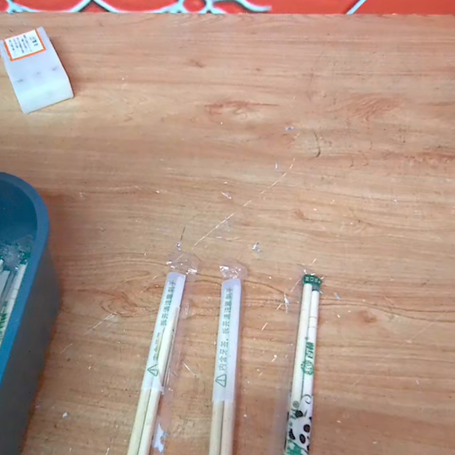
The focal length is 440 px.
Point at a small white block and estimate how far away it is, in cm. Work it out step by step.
Position in the image: (31, 61)
Edge pixels: (9, 79), (59, 59)
Apparent size = sqrt((59 - 9)^2 + (79 - 59)^2) = 54 px
Actual size ≈ 4.8 cm
Depth = focal length * actual size / apparent size = 440 * 4.8 / 54 = 39.1 cm
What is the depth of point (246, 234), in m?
0.301
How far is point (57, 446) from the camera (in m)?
0.232
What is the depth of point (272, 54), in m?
0.417
